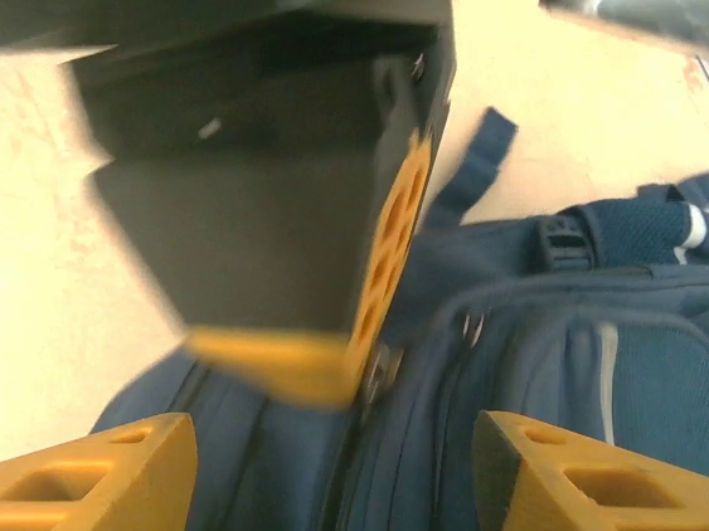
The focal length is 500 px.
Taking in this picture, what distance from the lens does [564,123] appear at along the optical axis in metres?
0.373

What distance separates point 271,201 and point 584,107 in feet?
1.249

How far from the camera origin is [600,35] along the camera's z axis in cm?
43.6

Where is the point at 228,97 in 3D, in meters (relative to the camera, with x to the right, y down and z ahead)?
(-0.020, -0.027, 0.079)

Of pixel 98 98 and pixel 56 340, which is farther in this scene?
pixel 56 340

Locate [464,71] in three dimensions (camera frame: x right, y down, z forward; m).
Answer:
(0.078, -0.138, 0.352)

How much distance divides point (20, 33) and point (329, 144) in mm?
42

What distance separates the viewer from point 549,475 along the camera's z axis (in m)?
0.070

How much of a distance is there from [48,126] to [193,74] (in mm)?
195

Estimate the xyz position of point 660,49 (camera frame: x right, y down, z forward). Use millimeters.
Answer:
(282, -200, 464)

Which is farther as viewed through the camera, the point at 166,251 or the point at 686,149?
the point at 686,149

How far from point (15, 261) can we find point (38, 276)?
0.011 metres

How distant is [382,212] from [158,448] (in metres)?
0.052

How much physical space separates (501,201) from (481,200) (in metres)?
0.016

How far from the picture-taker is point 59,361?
0.647 ft

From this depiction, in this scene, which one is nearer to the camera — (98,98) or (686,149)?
(98,98)

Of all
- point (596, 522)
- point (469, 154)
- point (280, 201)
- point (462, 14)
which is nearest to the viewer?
point (596, 522)

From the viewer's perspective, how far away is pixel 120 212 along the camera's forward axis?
9.1 cm

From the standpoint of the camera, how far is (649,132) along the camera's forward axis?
16.08 inches

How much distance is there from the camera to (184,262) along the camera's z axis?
0.090m

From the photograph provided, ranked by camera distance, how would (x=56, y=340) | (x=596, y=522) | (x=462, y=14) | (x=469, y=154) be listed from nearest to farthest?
(x=596, y=522), (x=56, y=340), (x=469, y=154), (x=462, y=14)

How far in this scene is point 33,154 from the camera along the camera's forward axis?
22.2 cm

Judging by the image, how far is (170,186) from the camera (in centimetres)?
8.5
